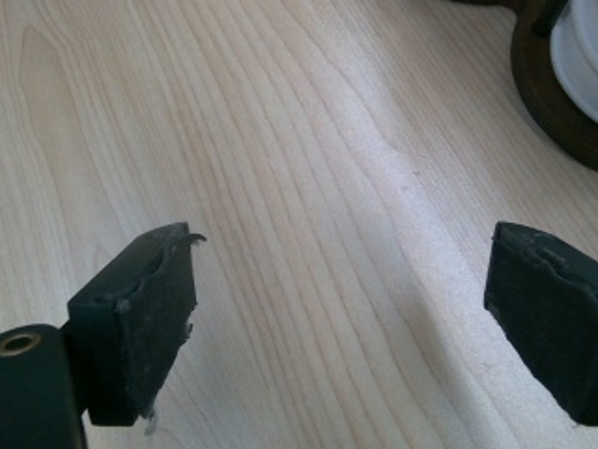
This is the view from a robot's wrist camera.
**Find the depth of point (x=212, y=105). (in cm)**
17.9 cm

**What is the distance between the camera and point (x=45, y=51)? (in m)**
0.200 m

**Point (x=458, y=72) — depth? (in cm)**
16.7 cm

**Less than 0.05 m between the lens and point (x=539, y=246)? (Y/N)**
N

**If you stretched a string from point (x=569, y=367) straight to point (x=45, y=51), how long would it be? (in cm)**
24.1 cm

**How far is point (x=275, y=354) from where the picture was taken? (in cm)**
14.7 cm

